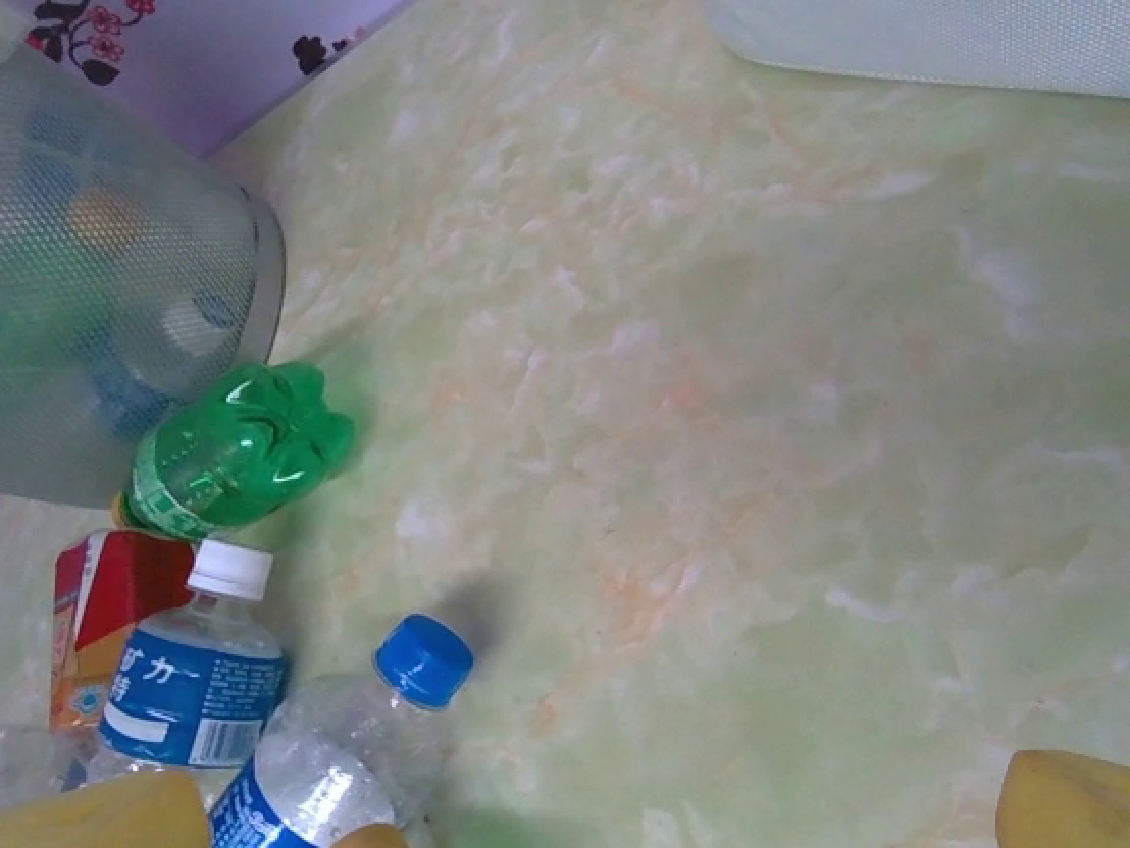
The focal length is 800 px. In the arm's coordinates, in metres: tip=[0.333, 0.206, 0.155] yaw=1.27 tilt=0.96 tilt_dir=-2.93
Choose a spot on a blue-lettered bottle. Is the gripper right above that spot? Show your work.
Blue-lettered bottle: at (200, 673)
Spot straight below the gripper: (923, 788)
Offset right in the picture ≈ -0.252 m
Offset up in the picture ≈ 0.049 m
Picture right, in the arm's axes = (cos(yaw), sin(yaw)) = (cos(1.27), sin(1.27)) = (0.296, 0.955)
Picture up, in the arm's axes = (-sin(yaw), cos(yaw)) = (-0.955, 0.296)
Move = offset right × picture right + offset up × picture up = -0.252 × (0.296, 0.955) + 0.049 × (-0.955, 0.296) = (-0.121, -0.226) m
Target = tip + move = (0.333, 0.206) + (-0.121, -0.226) = (0.212, -0.020) m
Distance to move = √((-0.121)² + (-0.226)²) = 0.256 m
Lined up (within 0.02 m)? 0.256 ≥ 0.02, so no
